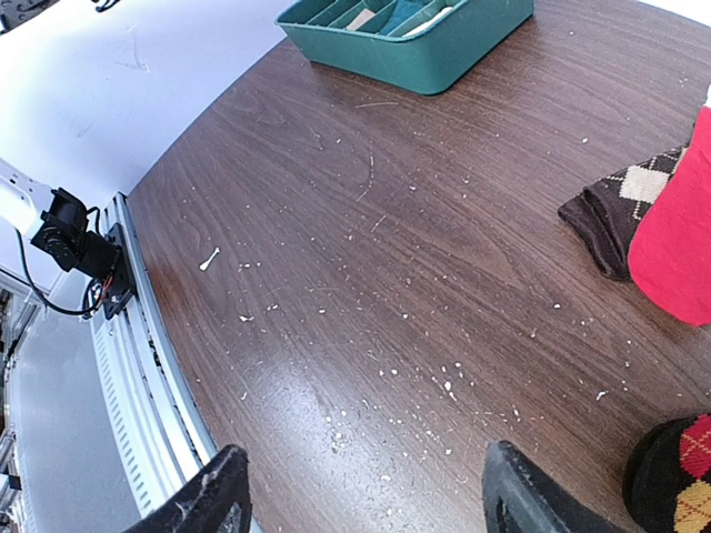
distance between the spot at pixel (312, 90) and the bare table at (367, 505) = 0.48 m
real distance the brown diamond-patterned sock at (622, 205) to the spot at pixel (302, 260) = 0.27 m
camera range to the spot at pixel (119, 238) = 0.52 m
the brown diamond-patterned sock at (622, 205) depth = 0.22 m
viewer distance to the bare table at (367, 505) = 0.22 m
the spot at pixel (339, 111) camera depth = 0.43 m
which nearer the spot at pixel (302, 260) vs the spot at pixel (440, 504) = the spot at pixel (440, 504)
proximity winner the spot at pixel (72, 385) vs the spot at pixel (559, 24) = the spot at pixel (559, 24)
